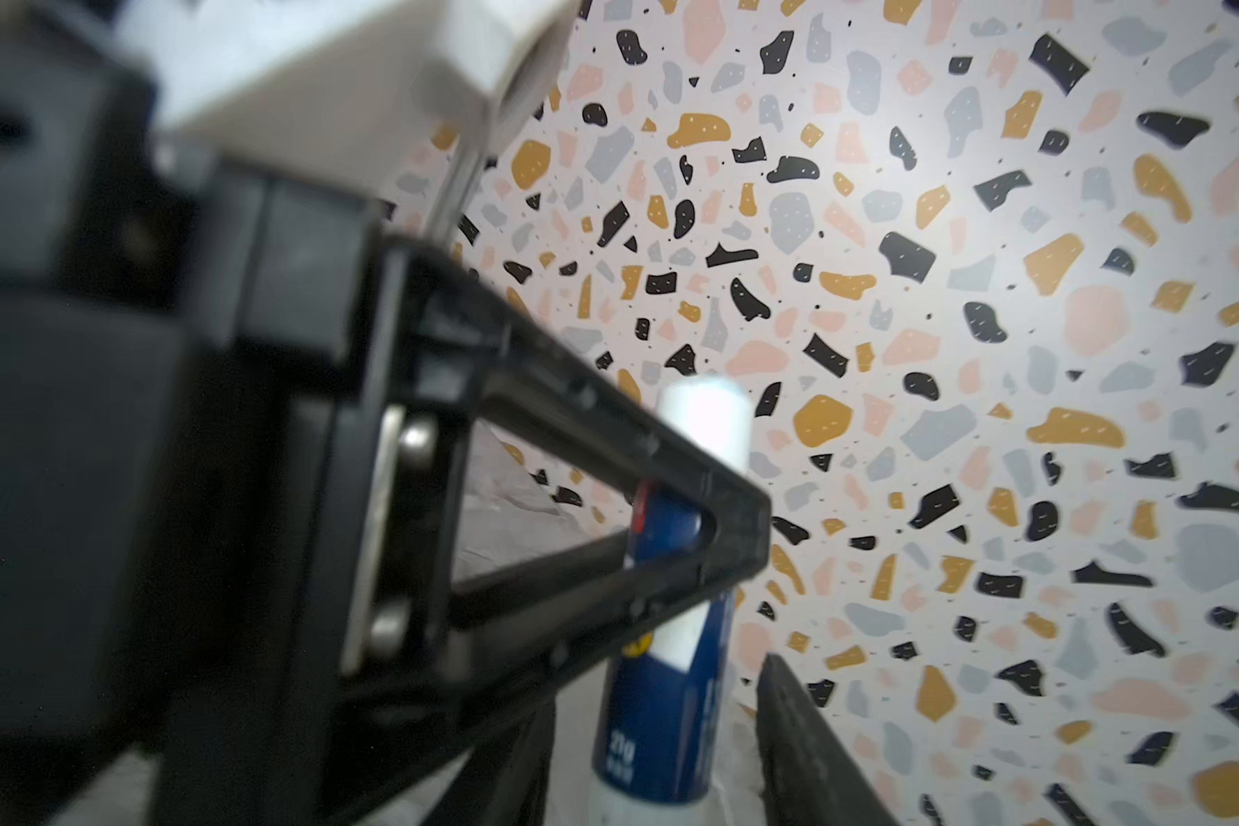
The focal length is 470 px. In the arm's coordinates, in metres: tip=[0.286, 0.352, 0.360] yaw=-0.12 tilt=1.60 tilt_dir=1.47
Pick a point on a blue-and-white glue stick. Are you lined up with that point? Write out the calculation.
Blue-and-white glue stick: pixel (665, 673)
Going straight down, the gripper lands at: (652, 681)
Gap right in the image ≈ -0.001 m
Gap up in the image ≈ -0.003 m
Image right, in the arm's axes = (cos(yaw), sin(yaw)) = (cos(-0.12), sin(-0.12)) = (0.993, -0.120)
Image up, in the arm's axes = (-sin(yaw), cos(yaw)) = (0.120, 0.993)
Move = gap right × image right + gap up × image up = -0.001 × (0.993, -0.120) + (-0.003) × (0.120, 0.993) = (-0.001, -0.003) m
Goal = tip + move = (0.286, 0.352) + (-0.001, -0.003) = (0.285, 0.349) m
Distance to move = √((-0.001)² + (-0.003)²) = 0.003 m
Lined up (within 0.02 m)? 0.003 < 0.02, so yes
